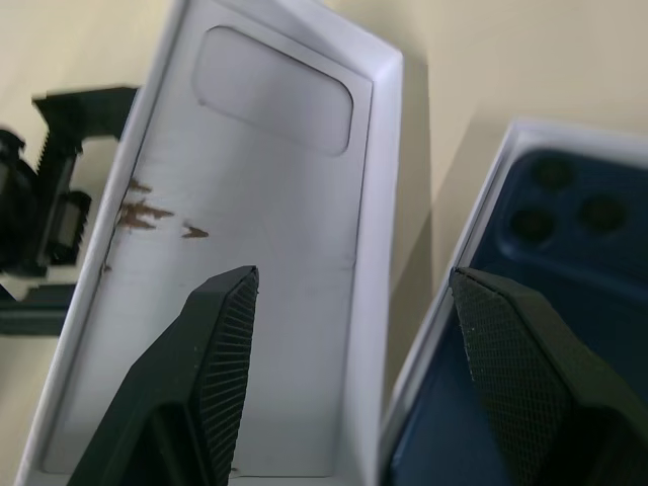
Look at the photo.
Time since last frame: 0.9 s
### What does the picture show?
A gripper's two dark fingers reach over an empty white box and another white box holding a dark blue phone, with a black device at the left.

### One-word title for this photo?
Boxes

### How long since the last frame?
0.9 seconds

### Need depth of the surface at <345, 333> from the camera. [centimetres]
14.6 cm.

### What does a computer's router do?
A router passes data between networks, such as a home network and the internet.

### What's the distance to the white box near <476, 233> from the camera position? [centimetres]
15.1 cm.

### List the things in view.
White boxes, dark blue phone, gripper fingers, black device

